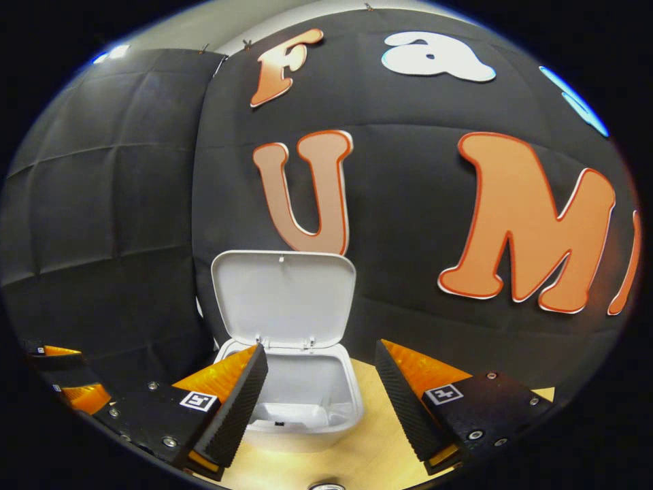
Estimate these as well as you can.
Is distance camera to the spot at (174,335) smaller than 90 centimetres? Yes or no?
yes

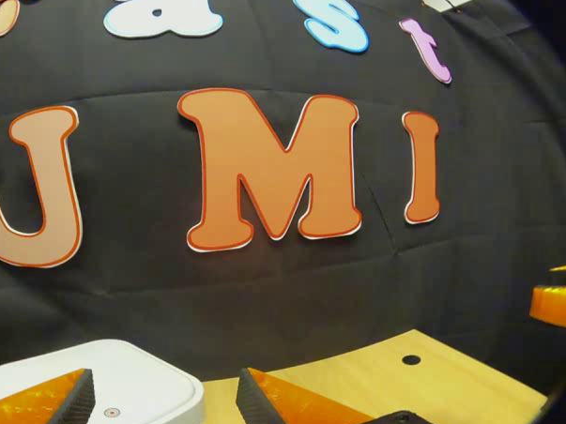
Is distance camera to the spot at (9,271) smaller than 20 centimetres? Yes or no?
no

